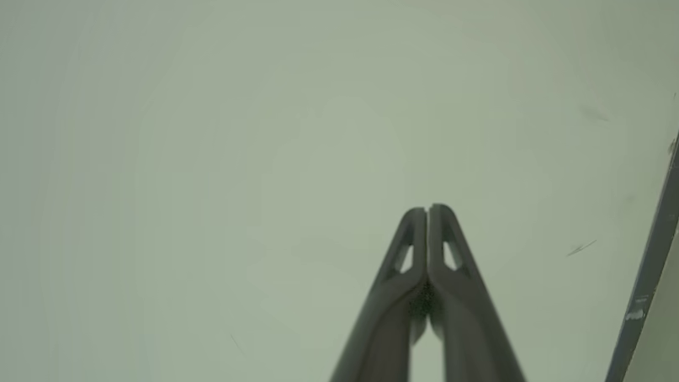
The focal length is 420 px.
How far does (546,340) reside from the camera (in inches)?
31.80

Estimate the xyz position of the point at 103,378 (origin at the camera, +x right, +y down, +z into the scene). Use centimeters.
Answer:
(-41.3, 33.2, 79.4)

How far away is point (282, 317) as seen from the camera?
756 mm

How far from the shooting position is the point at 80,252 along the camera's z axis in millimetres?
664

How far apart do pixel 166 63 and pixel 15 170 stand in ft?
0.82

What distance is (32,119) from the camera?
0.56 meters

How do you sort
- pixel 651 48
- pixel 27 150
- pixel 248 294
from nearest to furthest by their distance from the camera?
pixel 651 48 → pixel 27 150 → pixel 248 294

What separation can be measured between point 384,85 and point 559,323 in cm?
60.7

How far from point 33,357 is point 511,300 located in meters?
0.83

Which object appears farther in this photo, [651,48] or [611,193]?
[611,193]

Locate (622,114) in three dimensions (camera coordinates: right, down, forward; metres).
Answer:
(0.388, -0.107, 0.526)

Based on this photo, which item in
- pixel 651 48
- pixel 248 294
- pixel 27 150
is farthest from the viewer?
pixel 248 294

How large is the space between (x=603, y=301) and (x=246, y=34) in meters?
0.77

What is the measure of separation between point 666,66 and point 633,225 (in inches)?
10.72

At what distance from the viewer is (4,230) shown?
2.069ft

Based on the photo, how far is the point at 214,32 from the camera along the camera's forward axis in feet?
1.66

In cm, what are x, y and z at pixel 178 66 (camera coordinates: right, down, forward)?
(-18.4, -14.5, 52.5)

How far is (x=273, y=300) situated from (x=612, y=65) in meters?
0.63

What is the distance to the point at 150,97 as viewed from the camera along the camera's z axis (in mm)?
544

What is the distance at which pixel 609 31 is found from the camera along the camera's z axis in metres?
0.47

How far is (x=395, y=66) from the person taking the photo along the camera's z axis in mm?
515

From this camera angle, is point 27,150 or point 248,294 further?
point 248,294

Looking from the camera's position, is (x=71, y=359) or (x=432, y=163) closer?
(x=432, y=163)
